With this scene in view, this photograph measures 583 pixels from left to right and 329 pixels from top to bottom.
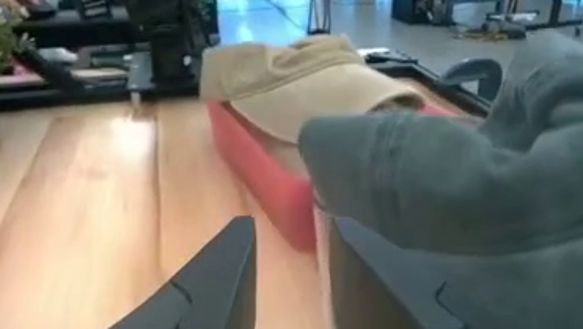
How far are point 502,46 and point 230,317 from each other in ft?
14.384

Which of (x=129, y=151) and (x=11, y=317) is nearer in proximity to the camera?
(x=11, y=317)

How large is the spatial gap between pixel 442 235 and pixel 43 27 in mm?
922

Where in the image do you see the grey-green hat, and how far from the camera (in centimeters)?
(535, 164), 20.1 centimeters

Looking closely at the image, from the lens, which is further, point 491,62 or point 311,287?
point 491,62

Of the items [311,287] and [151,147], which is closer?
[311,287]

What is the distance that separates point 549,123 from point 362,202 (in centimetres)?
8.9

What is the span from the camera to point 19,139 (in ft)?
1.930

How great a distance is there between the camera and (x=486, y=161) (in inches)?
8.21

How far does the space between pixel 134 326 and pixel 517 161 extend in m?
0.180

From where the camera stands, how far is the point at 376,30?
14.154ft

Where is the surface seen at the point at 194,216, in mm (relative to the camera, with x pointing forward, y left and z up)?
(442, 86, -45)

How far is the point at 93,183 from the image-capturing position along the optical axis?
491 mm

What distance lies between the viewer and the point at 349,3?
16.803ft

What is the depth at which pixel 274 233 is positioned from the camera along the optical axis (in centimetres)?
42.4

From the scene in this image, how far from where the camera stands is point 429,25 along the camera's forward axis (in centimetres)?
454.2

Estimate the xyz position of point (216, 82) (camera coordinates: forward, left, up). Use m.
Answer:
(0.504, 0.076, 0.082)

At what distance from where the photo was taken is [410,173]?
21.8 cm
